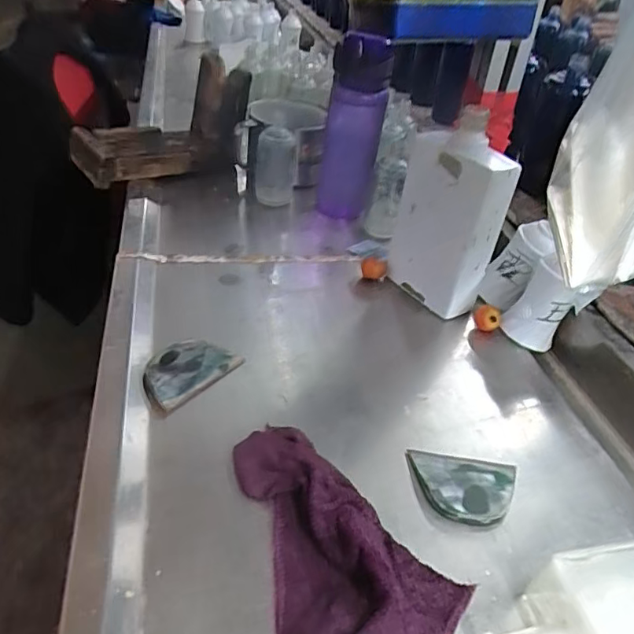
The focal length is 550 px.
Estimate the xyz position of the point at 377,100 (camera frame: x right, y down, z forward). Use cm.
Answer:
(7.6, -27.4, 69.1)

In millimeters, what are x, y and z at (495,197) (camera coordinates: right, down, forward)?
(171, -115, 524)

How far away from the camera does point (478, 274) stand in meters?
0.587

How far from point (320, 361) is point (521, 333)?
21.2 cm

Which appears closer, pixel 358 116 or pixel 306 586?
pixel 306 586

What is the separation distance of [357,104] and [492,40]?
0.202m

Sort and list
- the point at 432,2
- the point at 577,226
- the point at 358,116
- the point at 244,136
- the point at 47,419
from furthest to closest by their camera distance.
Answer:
the point at 47,419, the point at 244,136, the point at 358,116, the point at 432,2, the point at 577,226

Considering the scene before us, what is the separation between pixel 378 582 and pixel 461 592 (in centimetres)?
6.8

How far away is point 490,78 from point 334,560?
47.9cm

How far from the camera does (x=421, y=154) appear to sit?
0.558 meters

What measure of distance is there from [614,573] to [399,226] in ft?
1.319

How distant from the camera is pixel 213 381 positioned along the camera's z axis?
0.482 meters

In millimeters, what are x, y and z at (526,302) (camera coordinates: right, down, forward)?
(219, -15, 571)

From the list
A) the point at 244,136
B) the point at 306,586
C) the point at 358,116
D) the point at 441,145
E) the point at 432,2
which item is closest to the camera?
the point at 306,586

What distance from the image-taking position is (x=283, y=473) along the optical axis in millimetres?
393

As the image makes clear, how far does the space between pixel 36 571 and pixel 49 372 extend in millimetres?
639

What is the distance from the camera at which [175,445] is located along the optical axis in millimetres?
417

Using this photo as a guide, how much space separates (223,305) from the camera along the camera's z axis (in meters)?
0.571

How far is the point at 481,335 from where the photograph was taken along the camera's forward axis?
58.2 cm

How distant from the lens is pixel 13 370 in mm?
1431

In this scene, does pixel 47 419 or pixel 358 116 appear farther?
pixel 47 419

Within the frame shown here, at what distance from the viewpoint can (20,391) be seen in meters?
1.426

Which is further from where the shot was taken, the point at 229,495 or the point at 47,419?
the point at 47,419
